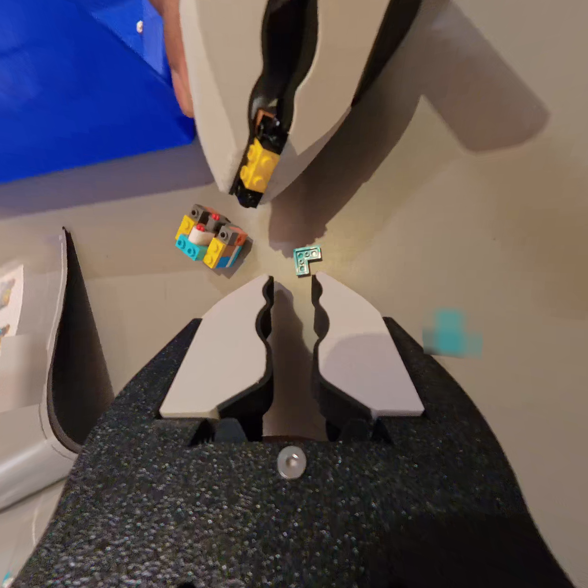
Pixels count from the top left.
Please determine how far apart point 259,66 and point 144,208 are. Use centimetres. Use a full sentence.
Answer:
Measured point to point, point 259,66 and point 144,208 are 13.8 centimetres apart.
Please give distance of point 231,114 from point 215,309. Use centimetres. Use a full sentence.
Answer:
The vector from point 231,114 to point 215,309 has a length of 7.0 centimetres.
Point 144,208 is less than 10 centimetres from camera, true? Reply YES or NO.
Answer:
NO.
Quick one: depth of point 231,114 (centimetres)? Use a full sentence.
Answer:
As far as I can tell, point 231,114 is 8.6 centimetres from the camera.
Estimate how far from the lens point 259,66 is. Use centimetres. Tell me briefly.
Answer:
Point 259,66 lies at roughly 8.3 centimetres from the camera.
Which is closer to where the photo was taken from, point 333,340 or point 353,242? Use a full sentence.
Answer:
Of the two, point 333,340 and point 353,242, the one nearest the camera is point 333,340.
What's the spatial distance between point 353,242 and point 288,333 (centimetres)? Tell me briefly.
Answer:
Going straight from point 353,242 to point 288,333 covers 6.6 centimetres.
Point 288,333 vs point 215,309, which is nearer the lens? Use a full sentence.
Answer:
From the camera's viewpoint, the closer of point 288,333 and point 215,309 is point 215,309.
